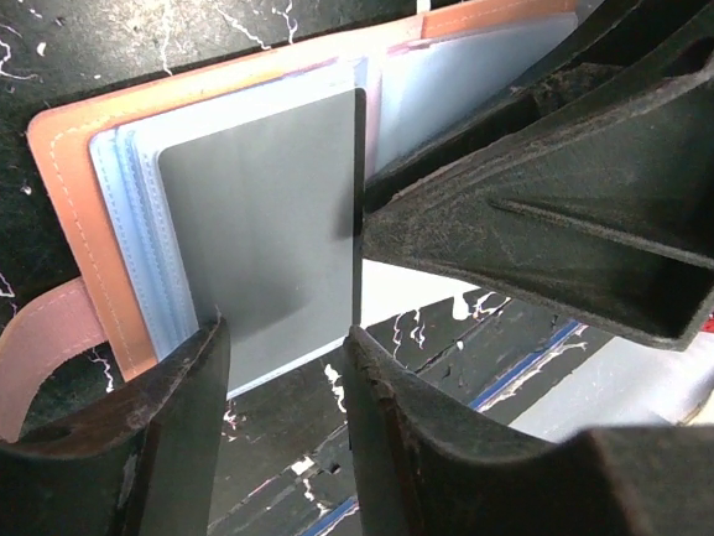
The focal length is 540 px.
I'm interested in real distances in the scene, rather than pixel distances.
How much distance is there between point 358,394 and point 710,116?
91 mm

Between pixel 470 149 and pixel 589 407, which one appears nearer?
pixel 470 149

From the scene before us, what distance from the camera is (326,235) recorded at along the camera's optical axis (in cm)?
15.2

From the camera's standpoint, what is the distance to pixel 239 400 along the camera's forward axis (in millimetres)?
183

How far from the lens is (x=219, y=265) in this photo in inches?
5.33

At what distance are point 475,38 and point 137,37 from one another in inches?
3.58

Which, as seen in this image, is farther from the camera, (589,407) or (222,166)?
(589,407)

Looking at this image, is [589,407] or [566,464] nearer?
[566,464]

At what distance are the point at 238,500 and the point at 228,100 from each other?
0.171 metres

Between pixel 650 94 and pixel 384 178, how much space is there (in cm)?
6.5

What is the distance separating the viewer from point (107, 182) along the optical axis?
0.108 meters

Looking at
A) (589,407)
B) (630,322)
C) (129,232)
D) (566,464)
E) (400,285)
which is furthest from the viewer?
(589,407)

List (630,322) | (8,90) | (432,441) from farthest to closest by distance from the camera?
1. (630,322)
2. (8,90)
3. (432,441)

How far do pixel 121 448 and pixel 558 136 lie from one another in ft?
0.343

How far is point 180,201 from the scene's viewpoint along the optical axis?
0.391ft

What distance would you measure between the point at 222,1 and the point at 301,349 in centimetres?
10.4

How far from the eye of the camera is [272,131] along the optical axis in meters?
0.125

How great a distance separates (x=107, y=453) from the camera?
53 millimetres

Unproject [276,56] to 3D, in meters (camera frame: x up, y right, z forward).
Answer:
(0.050, -0.019, 0.123)

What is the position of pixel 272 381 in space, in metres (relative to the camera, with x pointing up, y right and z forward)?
(-0.041, -0.030, 0.189)

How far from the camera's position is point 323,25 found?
0.423ft

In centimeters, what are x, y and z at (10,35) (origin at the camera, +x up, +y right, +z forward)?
(4.3, -6.3, 9.0)

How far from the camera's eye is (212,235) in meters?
0.129
